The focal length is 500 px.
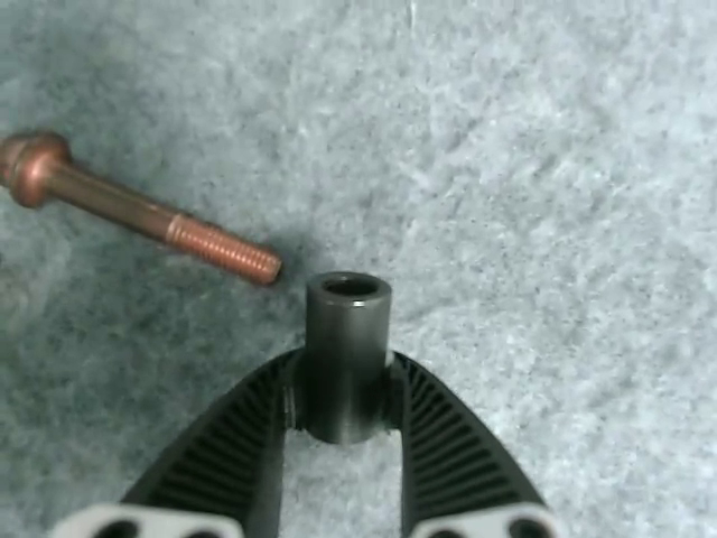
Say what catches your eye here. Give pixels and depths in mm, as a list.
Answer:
- dark sleeve (347, 352): 103 mm

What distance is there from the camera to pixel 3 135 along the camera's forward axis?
5.40 inches

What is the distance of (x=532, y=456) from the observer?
5.43 inches

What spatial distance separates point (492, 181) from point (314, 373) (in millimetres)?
83

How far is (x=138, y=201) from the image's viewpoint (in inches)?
5.12

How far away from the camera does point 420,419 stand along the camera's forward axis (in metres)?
0.10

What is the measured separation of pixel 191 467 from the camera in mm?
80

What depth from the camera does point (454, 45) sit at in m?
0.16

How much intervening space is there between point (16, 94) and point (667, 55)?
0.661 feet

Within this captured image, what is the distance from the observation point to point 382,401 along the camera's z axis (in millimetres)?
111

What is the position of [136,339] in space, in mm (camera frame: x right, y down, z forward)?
(-61, 18, 131)

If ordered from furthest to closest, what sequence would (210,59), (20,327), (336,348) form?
(210,59), (20,327), (336,348)

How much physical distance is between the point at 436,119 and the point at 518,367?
0.08 meters

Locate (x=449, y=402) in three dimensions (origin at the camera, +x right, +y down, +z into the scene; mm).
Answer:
(15, 26, 99)

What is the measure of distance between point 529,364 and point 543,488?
0.03 m

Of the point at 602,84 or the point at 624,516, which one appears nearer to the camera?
the point at 624,516

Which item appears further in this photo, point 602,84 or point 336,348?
point 602,84

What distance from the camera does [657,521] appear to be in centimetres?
13.8
